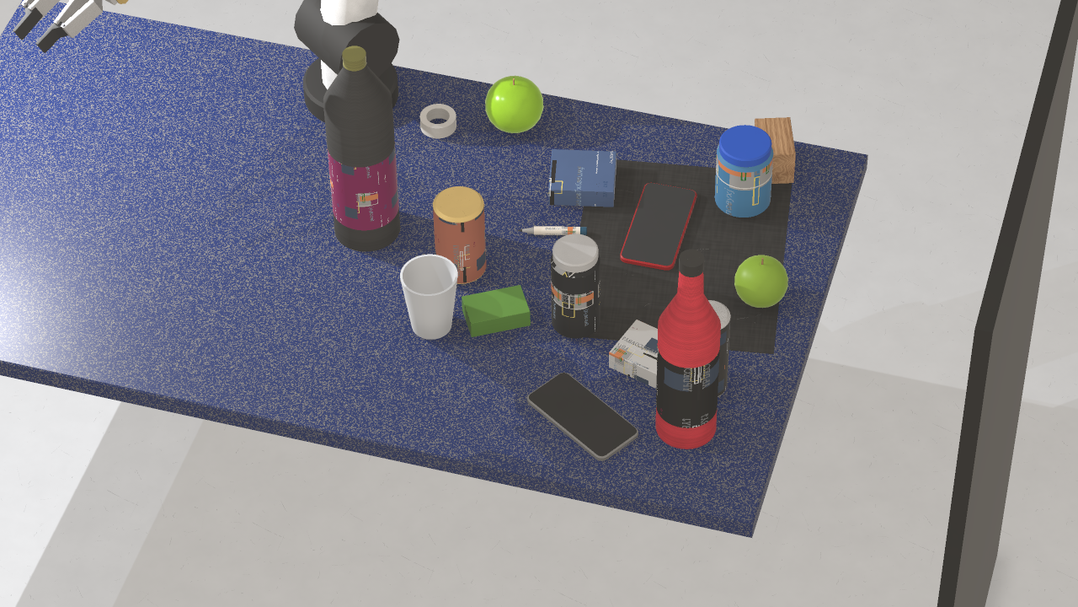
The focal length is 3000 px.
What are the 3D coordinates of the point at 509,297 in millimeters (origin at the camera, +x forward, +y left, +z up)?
(3883, 38, 8)

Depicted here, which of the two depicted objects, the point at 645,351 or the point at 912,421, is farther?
the point at 912,421

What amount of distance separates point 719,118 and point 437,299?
160.5cm

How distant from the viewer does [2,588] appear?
461.0 cm

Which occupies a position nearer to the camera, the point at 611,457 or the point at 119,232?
the point at 611,457

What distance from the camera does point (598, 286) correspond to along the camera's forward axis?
3.82m

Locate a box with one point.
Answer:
(582, 178)

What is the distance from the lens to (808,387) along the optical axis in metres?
4.87

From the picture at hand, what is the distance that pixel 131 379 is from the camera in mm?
3828

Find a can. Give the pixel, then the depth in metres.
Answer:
(461, 231), 3.860 metres

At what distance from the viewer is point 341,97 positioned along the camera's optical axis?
149.82 inches

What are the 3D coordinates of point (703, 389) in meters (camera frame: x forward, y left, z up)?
(3.663, -0.201, -0.105)

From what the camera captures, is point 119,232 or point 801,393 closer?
point 119,232

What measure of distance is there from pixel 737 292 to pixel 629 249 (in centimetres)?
16.7

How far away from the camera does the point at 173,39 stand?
4.28m

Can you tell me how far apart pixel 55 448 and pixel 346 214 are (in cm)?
106.8

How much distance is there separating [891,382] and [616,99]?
0.81 metres

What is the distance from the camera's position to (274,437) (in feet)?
15.79

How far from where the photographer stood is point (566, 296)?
3805 mm
